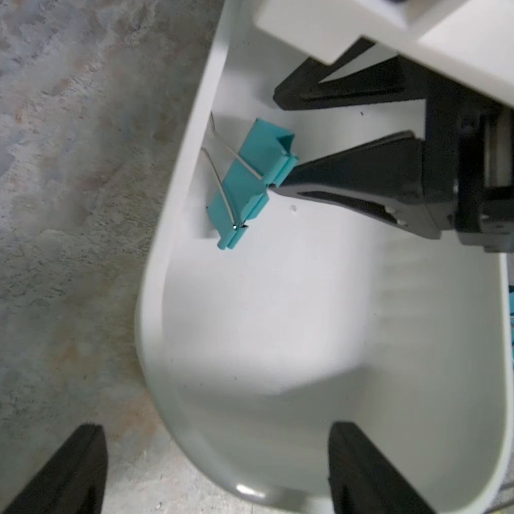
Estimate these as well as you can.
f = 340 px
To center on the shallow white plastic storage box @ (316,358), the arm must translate right.
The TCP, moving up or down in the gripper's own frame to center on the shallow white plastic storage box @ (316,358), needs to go 4.4 cm down.
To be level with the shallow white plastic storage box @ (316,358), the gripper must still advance 7.5 cm.
